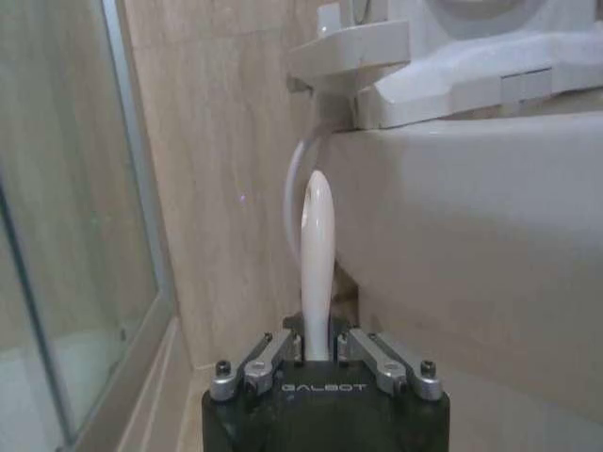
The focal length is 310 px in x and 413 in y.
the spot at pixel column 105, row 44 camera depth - 61.0 cm.
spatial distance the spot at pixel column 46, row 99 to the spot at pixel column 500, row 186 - 60.2 cm.
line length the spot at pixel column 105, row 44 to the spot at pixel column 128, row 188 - 22.0 cm.
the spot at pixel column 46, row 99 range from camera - 45.9 cm.
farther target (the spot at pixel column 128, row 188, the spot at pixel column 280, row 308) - The spot at pixel column 280, row 308.
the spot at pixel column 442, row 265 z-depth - 30.5 cm.
